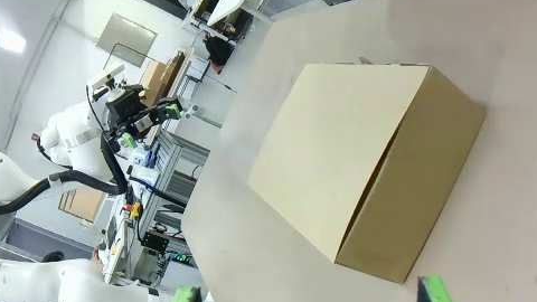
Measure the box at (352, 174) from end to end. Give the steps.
True size ~ 18.1 cm
Edges: (316, 247), (408, 65)
Size in the image = sqrt((408 - 316)**2 + (247 - 65)**2) = 204 px
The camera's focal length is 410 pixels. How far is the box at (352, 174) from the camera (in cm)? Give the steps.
Depth = focal length * true size / size in the image = 410 * 18.1 / 204 = 36.4 cm
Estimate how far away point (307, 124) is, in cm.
45.2
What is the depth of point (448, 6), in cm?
44.8
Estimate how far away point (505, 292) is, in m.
0.271
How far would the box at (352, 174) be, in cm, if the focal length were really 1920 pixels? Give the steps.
Depth = focal length * true size / size in the image = 1920 * 18.1 / 204 = 170.4 cm
